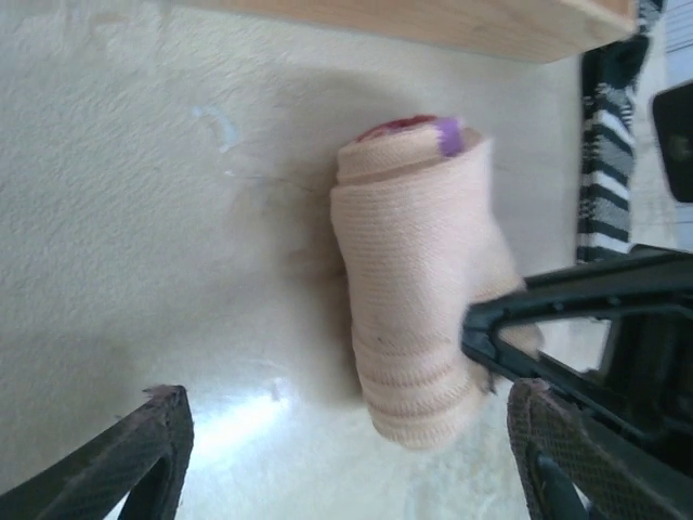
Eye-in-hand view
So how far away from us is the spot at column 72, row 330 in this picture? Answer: Approximately 3.8 in.
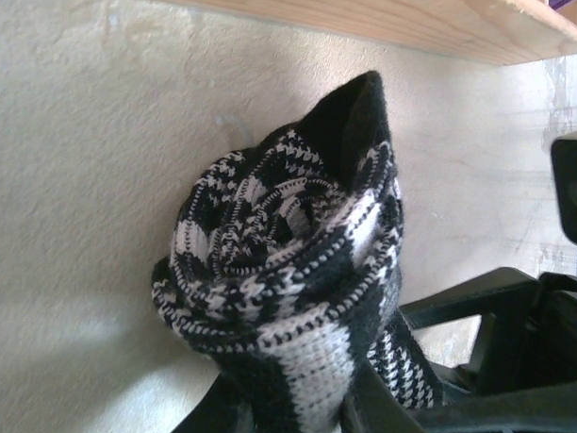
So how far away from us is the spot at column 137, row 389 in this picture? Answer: Approximately 3.7 in.
